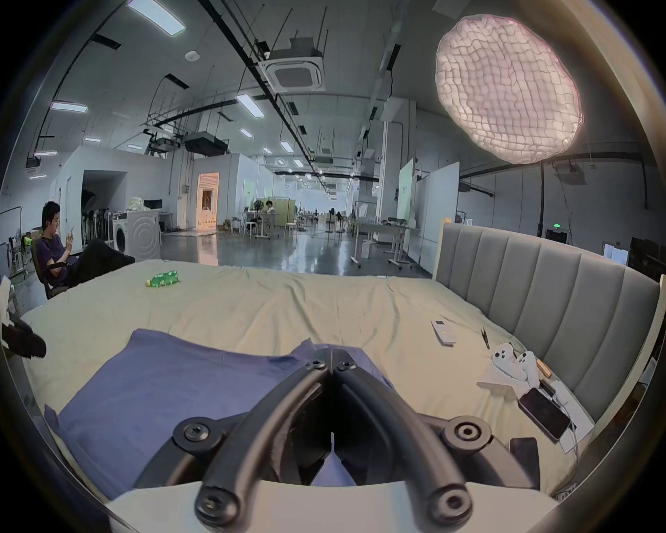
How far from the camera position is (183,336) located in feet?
1.309

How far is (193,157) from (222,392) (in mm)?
8630

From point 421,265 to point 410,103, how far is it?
554.1 cm

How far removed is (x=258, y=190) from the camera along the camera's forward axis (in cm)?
685.2

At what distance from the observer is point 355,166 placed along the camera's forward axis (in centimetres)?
712.9

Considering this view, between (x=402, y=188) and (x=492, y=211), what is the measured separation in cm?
617.0

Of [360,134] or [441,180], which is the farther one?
[360,134]

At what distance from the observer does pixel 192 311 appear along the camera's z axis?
52.2 cm

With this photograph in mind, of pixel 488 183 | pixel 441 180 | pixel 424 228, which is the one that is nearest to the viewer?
pixel 441 180

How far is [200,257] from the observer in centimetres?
317.5

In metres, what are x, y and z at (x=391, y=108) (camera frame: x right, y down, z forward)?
(1.280, -3.495, 3.322)

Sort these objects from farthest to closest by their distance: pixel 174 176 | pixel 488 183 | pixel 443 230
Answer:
1. pixel 488 183
2. pixel 174 176
3. pixel 443 230

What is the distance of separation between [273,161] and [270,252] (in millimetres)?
5122

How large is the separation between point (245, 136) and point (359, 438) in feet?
27.530

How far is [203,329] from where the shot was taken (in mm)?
453

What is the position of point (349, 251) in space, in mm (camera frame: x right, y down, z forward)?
(363, -353, 4476)

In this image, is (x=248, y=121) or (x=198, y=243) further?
(x=248, y=121)

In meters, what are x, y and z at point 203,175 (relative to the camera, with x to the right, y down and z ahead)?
(-4.909, -3.458, 5.888)

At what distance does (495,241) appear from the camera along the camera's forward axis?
1.978 feet

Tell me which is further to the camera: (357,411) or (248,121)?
(248,121)

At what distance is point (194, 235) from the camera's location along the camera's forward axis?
16.794ft

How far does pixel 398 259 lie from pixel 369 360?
3.467 metres

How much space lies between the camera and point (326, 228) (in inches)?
271.88
